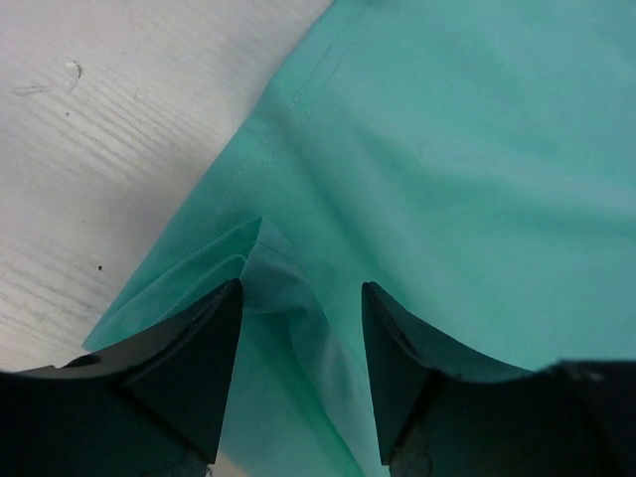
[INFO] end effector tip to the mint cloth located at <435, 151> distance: 9.3 cm
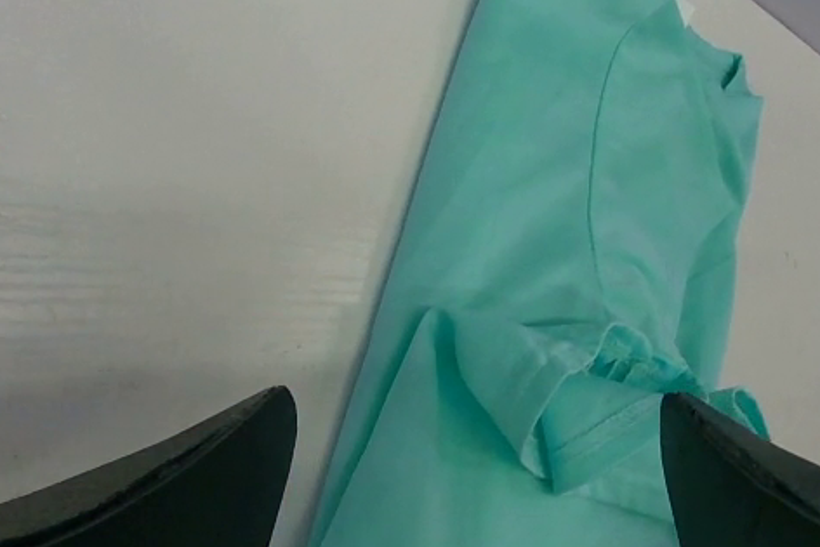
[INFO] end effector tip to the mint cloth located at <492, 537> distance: 12.3 cm
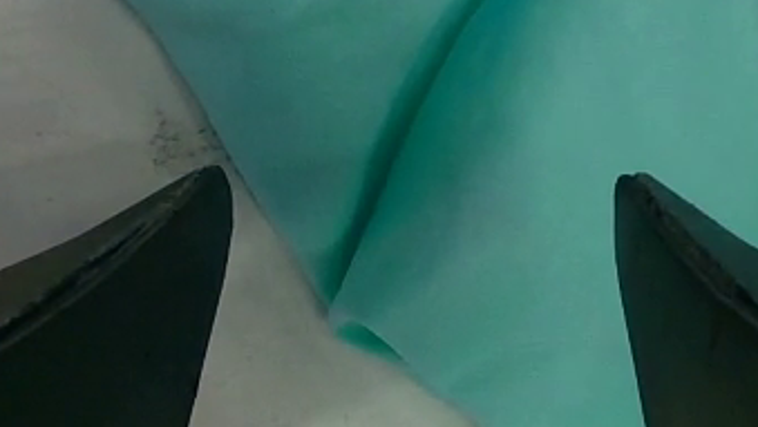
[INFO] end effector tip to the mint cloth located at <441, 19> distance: 6.0 cm
